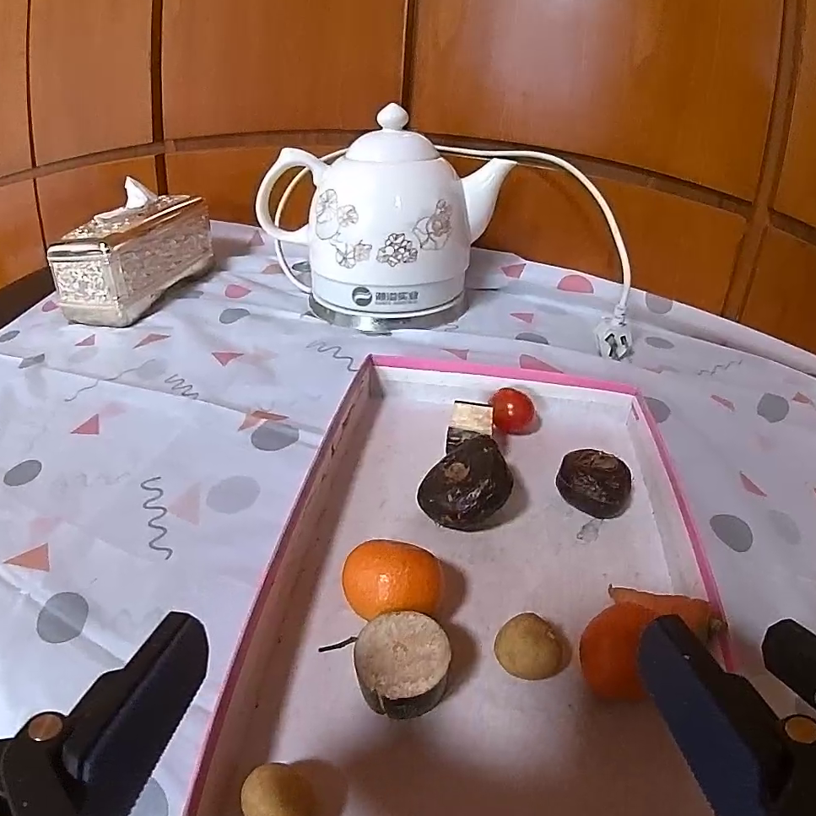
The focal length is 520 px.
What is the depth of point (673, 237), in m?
0.452
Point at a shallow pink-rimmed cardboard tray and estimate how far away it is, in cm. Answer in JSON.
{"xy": [521, 790], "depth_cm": 15.7}
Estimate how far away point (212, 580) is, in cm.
22.6
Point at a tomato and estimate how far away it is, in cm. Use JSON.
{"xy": [512, 409], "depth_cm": 31.3}
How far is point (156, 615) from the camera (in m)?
0.206
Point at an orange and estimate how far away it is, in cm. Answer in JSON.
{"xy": [386, 576], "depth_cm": 19.2}
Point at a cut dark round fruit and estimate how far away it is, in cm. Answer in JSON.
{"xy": [400, 656], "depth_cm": 17.3}
